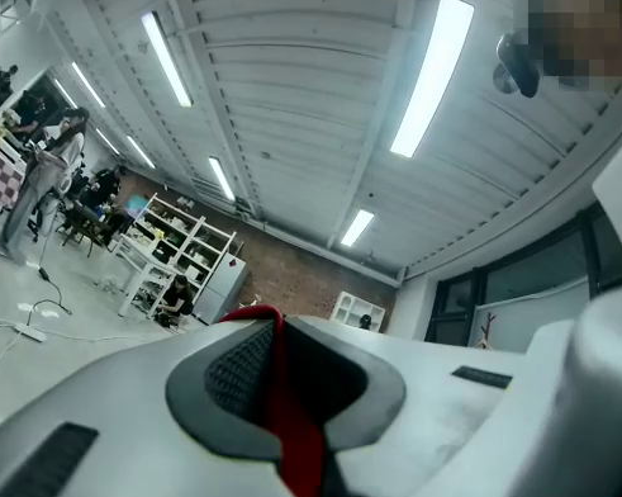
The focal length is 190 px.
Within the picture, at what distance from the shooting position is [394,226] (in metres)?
3.17

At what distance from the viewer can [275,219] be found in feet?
16.01

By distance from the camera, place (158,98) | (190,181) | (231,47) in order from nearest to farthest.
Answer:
(231,47)
(158,98)
(190,181)

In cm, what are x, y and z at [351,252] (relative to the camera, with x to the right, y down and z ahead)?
(98.0, 11.5, 468.3)

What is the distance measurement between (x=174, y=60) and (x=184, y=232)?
3604mm

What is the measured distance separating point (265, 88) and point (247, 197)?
2442mm

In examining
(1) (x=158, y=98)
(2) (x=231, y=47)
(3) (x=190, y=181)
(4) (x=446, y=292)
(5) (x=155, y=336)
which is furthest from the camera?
(3) (x=190, y=181)

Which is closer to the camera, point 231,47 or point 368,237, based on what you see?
point 231,47

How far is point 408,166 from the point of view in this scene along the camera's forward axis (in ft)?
6.56

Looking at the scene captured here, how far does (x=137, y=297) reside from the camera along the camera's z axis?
7.305 feet

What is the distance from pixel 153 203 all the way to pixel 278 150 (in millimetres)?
4114

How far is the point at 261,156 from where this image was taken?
9.097ft

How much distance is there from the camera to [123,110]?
233.1 centimetres

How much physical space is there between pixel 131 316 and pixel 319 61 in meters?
3.41

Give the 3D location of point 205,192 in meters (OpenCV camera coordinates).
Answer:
(-2.694, -1.424, 4.300)

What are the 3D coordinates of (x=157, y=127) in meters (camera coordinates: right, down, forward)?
(-2.998, -2.366, 2.574)

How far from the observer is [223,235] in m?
3.99

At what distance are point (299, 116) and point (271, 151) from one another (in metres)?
0.87

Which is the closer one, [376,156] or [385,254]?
[376,156]

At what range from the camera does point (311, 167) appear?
263.5cm

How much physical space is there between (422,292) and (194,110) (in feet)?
16.79

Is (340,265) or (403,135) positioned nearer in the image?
(403,135)

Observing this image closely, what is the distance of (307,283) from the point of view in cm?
442.6
